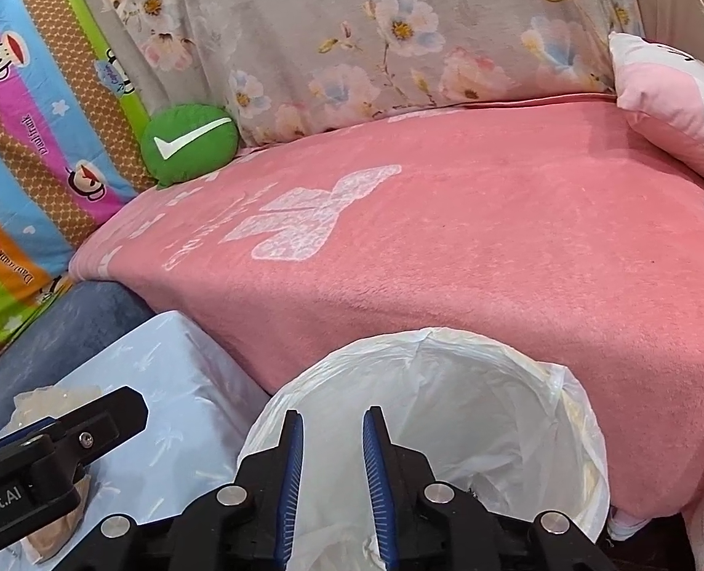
farther item, point (259, 369) vs point (346, 295)	Point (259, 369).
measured depth of point (229, 297)	19.3 inches.
camera range to point (338, 490)	13.5 inches.
point (80, 428) camera range	3.7 inches.
point (378, 16) z distance from camera	29.1 inches.
